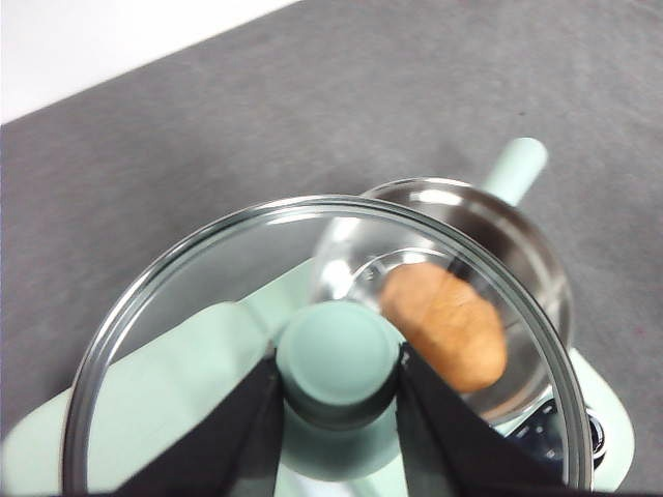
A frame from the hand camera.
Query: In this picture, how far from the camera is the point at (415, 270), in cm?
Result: roughly 26.0 cm
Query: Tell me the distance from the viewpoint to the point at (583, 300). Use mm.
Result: roughly 436 mm
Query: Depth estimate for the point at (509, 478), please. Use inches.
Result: roughly 2.7 in
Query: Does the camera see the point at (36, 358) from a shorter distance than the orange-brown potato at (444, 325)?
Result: no
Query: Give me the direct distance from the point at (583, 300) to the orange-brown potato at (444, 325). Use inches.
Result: roughly 9.2 in
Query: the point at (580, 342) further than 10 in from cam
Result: yes
